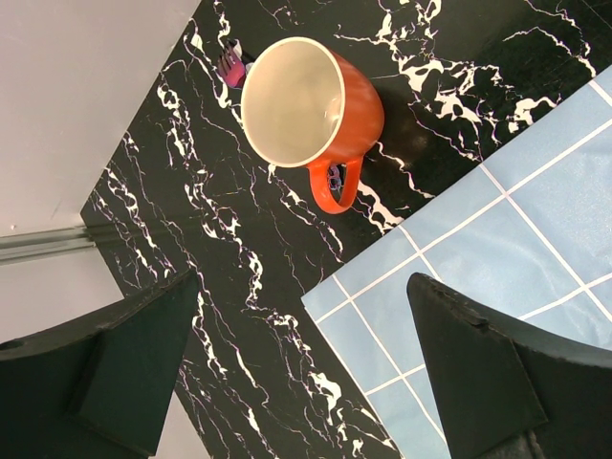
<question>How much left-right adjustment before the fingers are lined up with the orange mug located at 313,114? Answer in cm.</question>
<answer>0.6 cm right</answer>
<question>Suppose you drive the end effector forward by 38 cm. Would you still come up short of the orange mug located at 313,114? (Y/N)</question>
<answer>N</answer>
